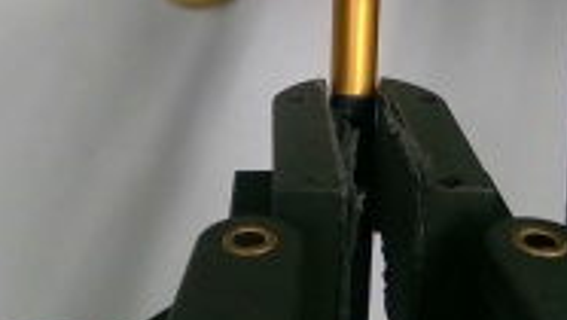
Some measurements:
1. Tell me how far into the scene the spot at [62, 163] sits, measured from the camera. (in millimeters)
About 206 mm.
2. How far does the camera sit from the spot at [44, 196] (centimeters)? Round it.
That's 20 cm.
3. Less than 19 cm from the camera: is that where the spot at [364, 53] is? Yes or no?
Yes
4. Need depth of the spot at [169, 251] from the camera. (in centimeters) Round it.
20 cm or so.
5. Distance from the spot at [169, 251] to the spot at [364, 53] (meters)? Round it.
approx 0.12 m
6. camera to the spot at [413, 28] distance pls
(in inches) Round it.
Maybe 9 in.
